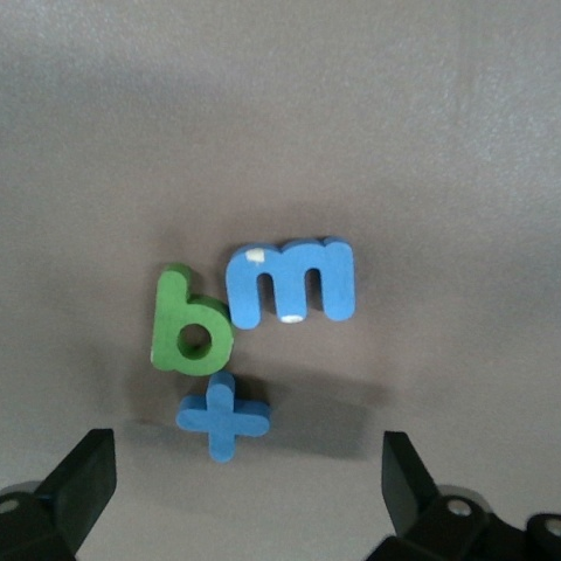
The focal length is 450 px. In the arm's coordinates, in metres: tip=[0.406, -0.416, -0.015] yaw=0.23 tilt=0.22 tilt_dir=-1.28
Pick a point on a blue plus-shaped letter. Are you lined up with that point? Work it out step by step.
Blue plus-shaped letter: pixel (223, 416)
Spot straight below the gripper: (248, 456)
Error right in the image: about -0.007 m
Error up in the image: about 0.026 m
Image right, in the arm's axes = (cos(yaw), sin(yaw)) = (cos(0.23), sin(0.23)) = (0.974, 0.228)
Image up, in the arm's axes = (-sin(yaw), cos(yaw)) = (-0.228, 0.974)
Move = error right * image right + error up * image up = -0.007 * (0.974, 0.228) + 0.026 * (-0.228, 0.974) = (-0.013, 0.024) m
New position = tip + move = (0.406, -0.416) + (-0.013, 0.024) = (0.393, -0.392) m
Length of the move = sqrt((-0.013)^2 + 0.024^2) = 0.027 m
Lined up (within 0.02 m)? 0.027 >= 0.02, so no
